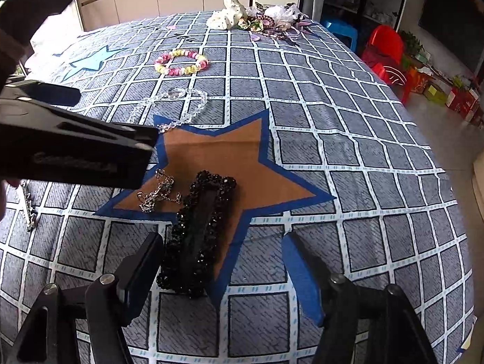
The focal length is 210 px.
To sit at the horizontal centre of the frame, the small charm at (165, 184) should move right.
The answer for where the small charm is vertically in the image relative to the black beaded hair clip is up.
